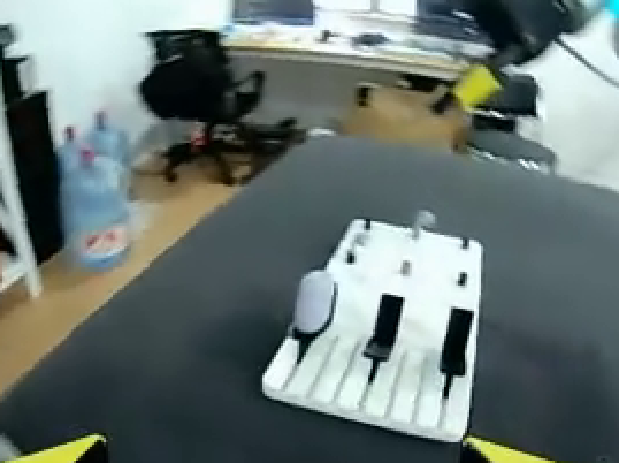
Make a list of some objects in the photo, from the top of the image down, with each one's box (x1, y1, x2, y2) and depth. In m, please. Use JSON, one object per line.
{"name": "black office chair", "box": [138, 30, 297, 184], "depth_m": 2.166}
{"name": "wooden desk", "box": [226, 39, 472, 81], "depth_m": 2.383}
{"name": "black office chair", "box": [467, 74, 557, 173], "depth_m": 1.771}
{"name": "cardboard box", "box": [343, 85, 469, 152], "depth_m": 1.679}
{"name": "blue water bottle", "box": [87, 111, 131, 193], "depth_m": 2.075}
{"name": "blue water bottle", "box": [62, 147, 131, 270], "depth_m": 1.724}
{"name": "white plastic tray", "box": [262, 219, 483, 442], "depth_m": 0.494}

